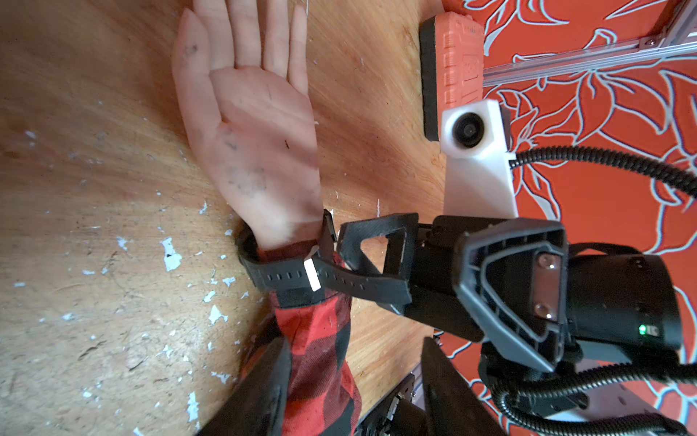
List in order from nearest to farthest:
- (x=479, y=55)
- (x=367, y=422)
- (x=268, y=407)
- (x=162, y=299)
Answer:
(x=268, y=407), (x=162, y=299), (x=367, y=422), (x=479, y=55)

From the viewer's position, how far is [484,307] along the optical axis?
3.98 inches

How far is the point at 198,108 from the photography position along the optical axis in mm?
125

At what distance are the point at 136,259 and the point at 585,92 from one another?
0.896 meters

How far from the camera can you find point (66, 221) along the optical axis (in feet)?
0.385

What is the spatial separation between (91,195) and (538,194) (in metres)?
0.805

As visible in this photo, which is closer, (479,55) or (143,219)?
(143,219)

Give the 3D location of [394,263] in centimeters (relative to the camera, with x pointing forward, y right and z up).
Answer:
(17.7, 3.1, -3.6)

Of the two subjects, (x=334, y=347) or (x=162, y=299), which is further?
(x=334, y=347)

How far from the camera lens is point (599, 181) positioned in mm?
571

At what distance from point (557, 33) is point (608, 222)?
0.428 m

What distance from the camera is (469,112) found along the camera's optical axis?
0.151 meters

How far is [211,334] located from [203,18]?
18.9 cm

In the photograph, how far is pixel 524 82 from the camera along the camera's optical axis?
0.685 metres

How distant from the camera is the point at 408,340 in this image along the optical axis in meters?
0.506

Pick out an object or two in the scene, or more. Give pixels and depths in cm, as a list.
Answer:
- watch (287, 275): 15.7 cm

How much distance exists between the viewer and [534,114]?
2.176ft

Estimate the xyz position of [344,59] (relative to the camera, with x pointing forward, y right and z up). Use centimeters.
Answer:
(26.8, -0.9, 15.6)
